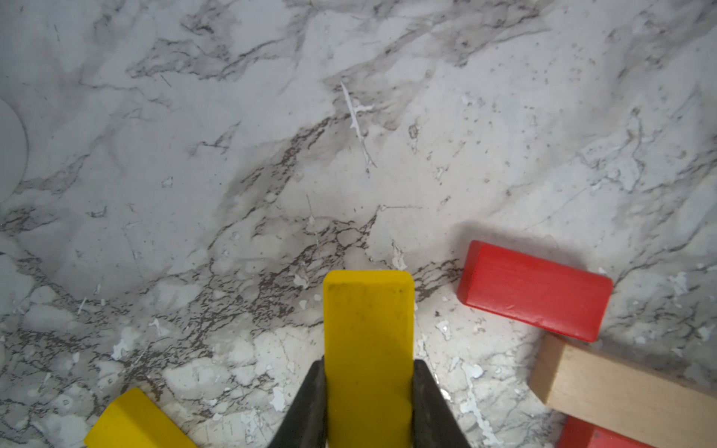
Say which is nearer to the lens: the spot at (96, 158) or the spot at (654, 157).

spot at (654, 157)

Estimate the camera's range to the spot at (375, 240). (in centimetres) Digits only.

13.6

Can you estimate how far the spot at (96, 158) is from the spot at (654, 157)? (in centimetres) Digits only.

30.3

